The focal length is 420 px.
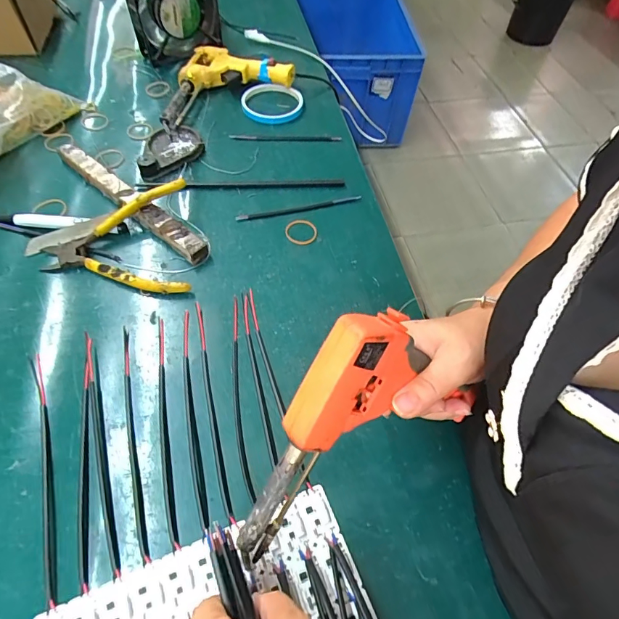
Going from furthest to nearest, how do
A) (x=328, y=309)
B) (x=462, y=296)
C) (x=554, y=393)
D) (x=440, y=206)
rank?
1. (x=440, y=206)
2. (x=462, y=296)
3. (x=328, y=309)
4. (x=554, y=393)

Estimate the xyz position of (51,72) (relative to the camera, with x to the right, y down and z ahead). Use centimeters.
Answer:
(-34.3, -31.5, 54.9)

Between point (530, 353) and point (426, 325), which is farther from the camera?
point (426, 325)

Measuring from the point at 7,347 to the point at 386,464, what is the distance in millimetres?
334

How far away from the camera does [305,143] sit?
20.87 inches

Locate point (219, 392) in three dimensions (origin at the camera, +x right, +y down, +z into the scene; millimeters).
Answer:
(-75, 69, 349)

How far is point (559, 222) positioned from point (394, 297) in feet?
0.520

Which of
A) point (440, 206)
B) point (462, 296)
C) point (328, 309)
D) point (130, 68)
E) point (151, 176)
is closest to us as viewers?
point (328, 309)

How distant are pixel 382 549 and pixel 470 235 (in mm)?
1343

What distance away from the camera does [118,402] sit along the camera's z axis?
0.341m

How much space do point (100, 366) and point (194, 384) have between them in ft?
0.269

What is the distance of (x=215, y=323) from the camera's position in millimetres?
384

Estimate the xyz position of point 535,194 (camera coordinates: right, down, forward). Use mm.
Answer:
(946, -483, 1716)

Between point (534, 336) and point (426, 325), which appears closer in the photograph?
point (534, 336)

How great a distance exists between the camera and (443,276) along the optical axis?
1348 mm

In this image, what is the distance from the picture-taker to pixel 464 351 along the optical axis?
0.266 meters

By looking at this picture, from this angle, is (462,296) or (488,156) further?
(488,156)

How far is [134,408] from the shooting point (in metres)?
0.340

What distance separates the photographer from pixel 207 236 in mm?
440

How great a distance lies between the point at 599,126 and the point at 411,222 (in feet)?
3.323

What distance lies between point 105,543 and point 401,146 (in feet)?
5.474

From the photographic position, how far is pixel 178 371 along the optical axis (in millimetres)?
358

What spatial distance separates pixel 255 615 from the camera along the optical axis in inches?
9.04
